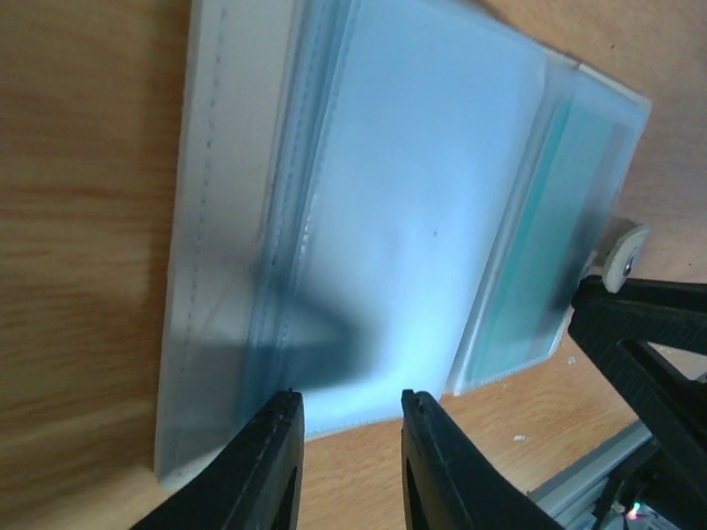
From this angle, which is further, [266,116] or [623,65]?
[623,65]

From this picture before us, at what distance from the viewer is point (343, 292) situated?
88 millimetres

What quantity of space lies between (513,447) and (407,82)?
7.56 inches

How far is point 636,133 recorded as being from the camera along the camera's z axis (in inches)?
5.66

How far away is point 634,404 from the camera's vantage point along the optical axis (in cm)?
13.8

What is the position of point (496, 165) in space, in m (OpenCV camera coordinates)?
(0.034, -0.022, 0.099)

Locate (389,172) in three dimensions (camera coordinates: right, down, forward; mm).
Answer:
(7, -17, 82)

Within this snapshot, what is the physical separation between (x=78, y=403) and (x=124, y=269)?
2.5cm

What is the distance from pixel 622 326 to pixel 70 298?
0.488 feet

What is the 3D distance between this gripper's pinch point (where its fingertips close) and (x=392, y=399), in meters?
0.022

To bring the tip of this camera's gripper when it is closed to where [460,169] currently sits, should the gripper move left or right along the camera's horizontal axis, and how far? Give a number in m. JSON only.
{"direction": "right", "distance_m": 0.023}

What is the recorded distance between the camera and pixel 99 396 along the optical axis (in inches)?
2.96

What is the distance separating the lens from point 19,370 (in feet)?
0.217

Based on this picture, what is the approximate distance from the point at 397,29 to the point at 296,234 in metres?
0.038

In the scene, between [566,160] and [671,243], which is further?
[671,243]

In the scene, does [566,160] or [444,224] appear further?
[566,160]

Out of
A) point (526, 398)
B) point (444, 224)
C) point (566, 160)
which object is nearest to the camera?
point (444, 224)

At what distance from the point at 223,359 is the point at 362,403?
0.137 feet

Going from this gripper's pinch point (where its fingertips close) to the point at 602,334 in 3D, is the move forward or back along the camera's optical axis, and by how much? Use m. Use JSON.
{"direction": "forward", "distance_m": 0.045}

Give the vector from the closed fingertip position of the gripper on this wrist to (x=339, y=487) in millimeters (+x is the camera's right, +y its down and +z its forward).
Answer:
(-4, 35, 36)

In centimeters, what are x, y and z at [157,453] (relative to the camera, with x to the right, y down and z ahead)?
(-3.8, 3.8, 8.4)

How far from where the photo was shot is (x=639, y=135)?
14.7 cm

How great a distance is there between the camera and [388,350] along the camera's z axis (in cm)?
10.4

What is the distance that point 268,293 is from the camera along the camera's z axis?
8.0cm

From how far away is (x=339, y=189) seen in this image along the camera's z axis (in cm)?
7.8

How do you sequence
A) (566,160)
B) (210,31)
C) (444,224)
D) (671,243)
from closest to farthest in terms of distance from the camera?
(210,31)
(444,224)
(566,160)
(671,243)

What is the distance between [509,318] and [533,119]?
0.062 meters
